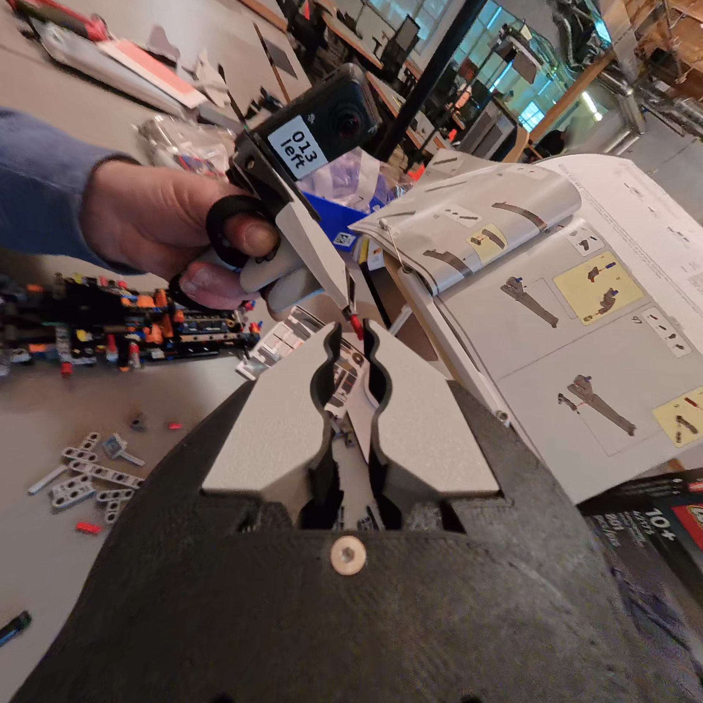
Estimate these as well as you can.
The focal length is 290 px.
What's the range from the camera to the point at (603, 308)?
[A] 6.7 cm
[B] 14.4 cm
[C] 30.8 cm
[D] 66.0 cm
C
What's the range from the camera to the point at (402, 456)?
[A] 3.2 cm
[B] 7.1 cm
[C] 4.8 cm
B
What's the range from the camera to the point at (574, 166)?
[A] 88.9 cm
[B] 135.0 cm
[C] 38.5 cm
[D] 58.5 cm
C
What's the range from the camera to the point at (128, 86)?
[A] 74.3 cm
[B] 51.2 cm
B
